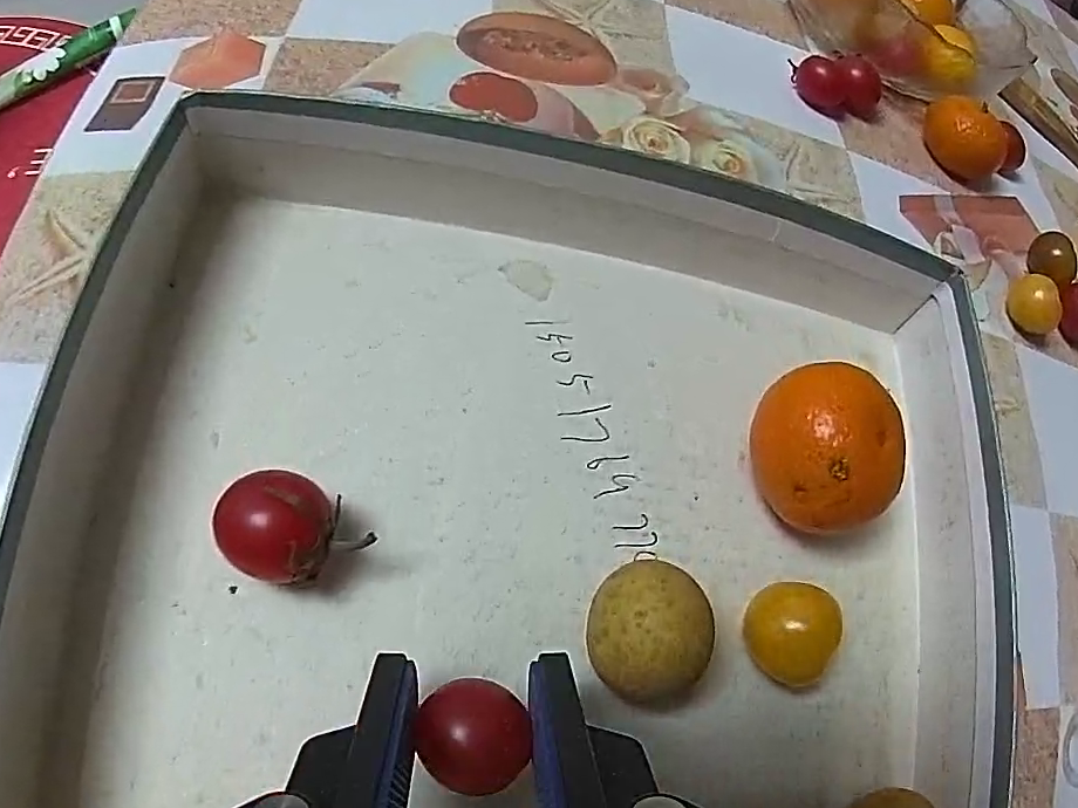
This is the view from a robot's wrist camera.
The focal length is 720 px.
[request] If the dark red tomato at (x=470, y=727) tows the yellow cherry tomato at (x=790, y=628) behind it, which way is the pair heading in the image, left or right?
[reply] Left
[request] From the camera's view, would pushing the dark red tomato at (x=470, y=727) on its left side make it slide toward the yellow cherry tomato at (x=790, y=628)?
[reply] Yes
